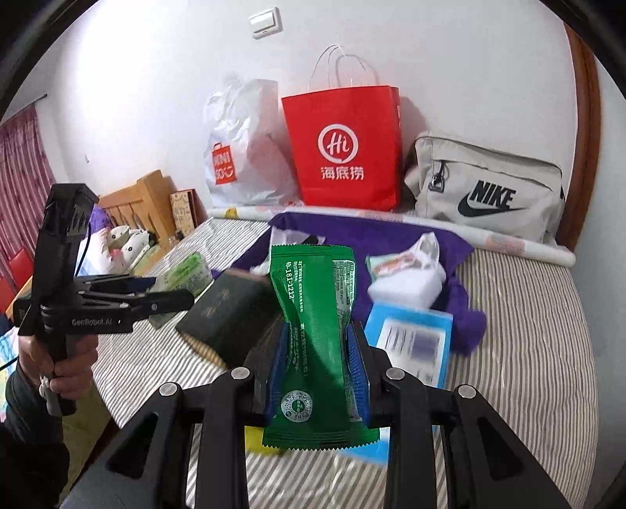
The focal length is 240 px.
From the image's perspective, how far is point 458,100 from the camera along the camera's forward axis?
370mm

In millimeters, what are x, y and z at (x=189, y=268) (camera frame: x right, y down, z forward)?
(-115, 2, 195)

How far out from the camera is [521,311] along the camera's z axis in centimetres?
25.9

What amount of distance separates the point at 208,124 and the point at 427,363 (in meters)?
0.644

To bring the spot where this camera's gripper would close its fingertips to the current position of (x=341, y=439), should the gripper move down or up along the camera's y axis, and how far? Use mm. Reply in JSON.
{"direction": "down", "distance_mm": 42}

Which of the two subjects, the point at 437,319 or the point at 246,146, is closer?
the point at 437,319

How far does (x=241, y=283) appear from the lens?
0.985 feet

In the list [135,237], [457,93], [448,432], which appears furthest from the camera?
[135,237]

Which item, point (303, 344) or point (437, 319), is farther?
point (437, 319)

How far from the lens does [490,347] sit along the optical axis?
23.4cm

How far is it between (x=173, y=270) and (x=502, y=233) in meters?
0.507

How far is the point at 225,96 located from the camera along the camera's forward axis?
1.399 ft

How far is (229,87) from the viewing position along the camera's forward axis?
41.5 cm

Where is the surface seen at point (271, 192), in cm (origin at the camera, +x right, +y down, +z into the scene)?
(-11.1, -17.5, 54.4)

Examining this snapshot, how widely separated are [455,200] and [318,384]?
0.417 metres

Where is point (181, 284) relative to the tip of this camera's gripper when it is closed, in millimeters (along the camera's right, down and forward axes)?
(-123, -20, 60)

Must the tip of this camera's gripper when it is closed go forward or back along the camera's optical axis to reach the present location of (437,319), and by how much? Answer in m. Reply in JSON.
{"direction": "forward", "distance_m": 0.089}

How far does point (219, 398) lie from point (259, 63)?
28.48 inches

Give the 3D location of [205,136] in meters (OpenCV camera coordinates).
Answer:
(-0.292, -0.338, 0.510)

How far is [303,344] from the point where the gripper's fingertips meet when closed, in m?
0.020

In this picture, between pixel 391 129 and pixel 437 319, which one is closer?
pixel 437 319

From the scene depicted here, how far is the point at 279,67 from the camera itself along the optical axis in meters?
0.460

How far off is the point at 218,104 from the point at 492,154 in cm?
60.1

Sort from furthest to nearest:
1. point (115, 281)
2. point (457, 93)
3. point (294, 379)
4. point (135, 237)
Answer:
point (135, 237) → point (457, 93) → point (115, 281) → point (294, 379)

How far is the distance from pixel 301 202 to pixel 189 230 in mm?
609

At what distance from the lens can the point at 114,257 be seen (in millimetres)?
877

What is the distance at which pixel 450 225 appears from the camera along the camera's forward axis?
382 millimetres
